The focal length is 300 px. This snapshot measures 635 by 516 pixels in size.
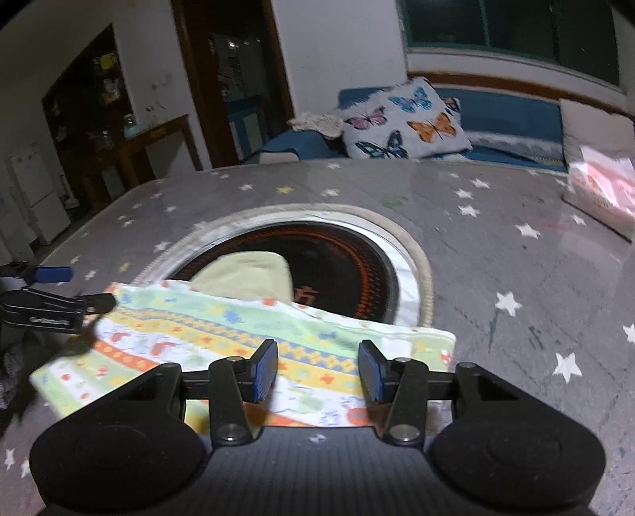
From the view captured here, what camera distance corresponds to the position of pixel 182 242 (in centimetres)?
34.5

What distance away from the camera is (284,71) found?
1.628 m

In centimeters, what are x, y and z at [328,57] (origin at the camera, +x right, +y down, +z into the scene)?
(6.5, -137.3, 149.8)

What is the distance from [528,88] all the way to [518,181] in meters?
1.833

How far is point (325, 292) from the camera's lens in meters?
0.236

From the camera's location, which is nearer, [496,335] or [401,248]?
[496,335]

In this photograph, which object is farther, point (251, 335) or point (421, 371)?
point (251, 335)

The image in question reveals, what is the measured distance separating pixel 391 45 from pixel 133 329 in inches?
75.44

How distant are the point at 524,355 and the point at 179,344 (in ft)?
0.747

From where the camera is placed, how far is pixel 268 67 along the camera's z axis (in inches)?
123.31

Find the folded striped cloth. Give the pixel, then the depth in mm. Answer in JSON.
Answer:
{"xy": [206, 337], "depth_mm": 187}

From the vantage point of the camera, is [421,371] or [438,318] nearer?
[421,371]

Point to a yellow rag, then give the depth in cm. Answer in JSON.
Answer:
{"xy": [246, 270], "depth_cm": 26.0}

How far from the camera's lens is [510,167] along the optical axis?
38.3 cm

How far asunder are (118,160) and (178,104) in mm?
773

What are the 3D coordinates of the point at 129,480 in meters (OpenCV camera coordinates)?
(-0.033, 0.036, 0.034)

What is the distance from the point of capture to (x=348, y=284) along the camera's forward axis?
9.40 inches

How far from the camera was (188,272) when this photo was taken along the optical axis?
0.296 m

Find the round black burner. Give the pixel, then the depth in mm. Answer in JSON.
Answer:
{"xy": [357, 278], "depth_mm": 243}

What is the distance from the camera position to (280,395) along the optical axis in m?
0.153
